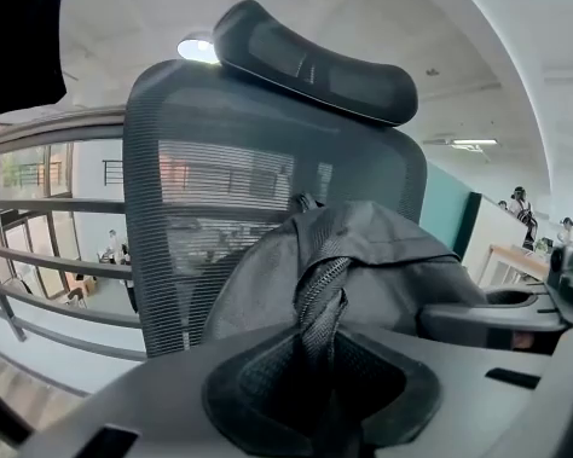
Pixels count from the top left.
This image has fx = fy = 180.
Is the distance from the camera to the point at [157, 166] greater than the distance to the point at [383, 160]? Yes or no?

No

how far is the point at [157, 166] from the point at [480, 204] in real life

1009 millimetres

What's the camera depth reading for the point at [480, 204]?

507 millimetres

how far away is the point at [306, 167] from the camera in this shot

264 millimetres

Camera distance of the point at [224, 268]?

235 millimetres

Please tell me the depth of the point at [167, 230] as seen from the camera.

208 millimetres

